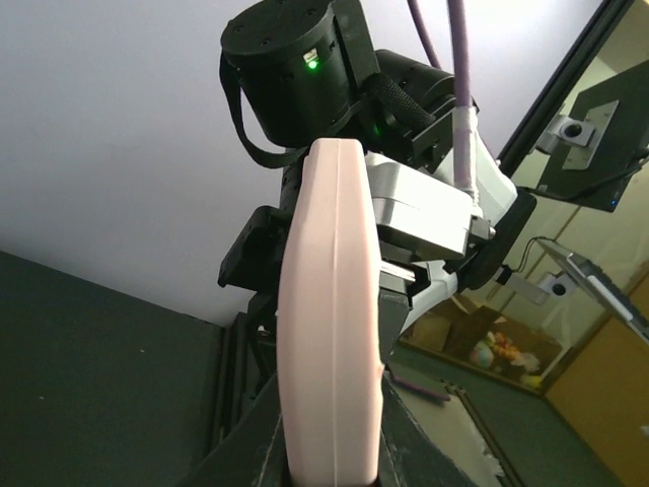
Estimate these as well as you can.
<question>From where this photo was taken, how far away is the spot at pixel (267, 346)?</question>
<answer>about 211 millimeters</answer>
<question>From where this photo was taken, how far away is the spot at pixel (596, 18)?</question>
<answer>about 616 millimeters</answer>
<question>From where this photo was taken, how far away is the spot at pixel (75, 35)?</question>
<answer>about 538 millimeters</answer>
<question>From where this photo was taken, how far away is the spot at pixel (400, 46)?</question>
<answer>about 586 millimeters</answer>
